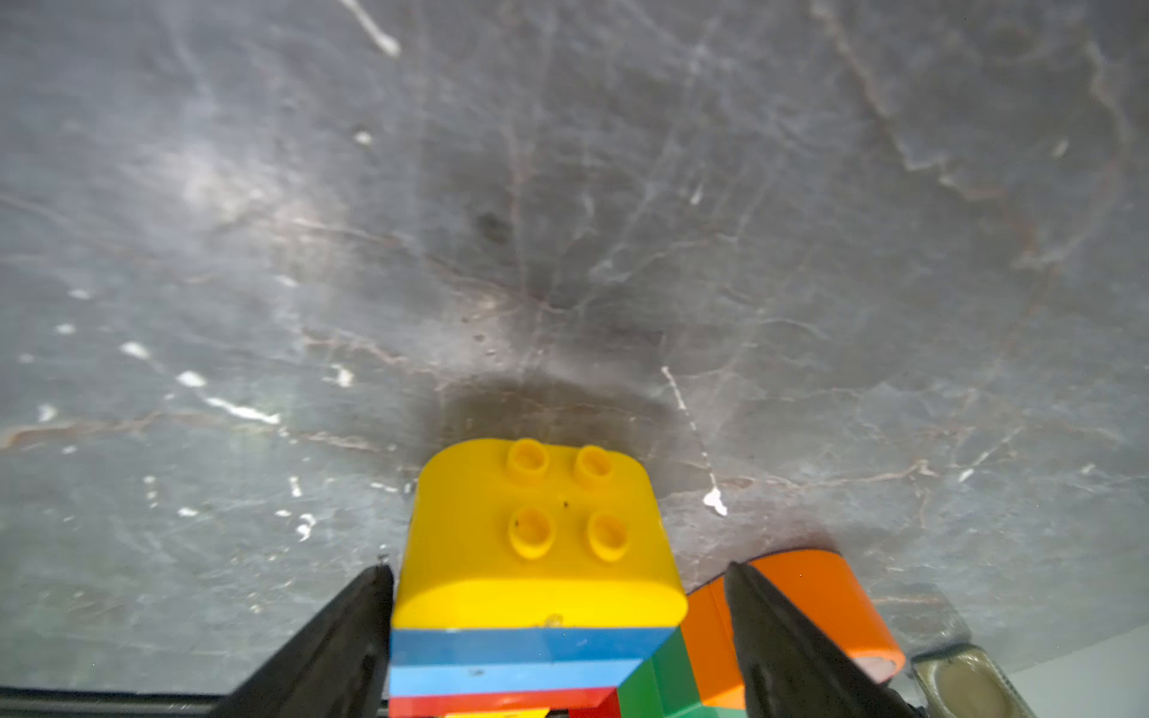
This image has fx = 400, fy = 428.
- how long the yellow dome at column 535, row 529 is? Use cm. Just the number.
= 5.5
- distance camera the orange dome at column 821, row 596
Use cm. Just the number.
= 13.9
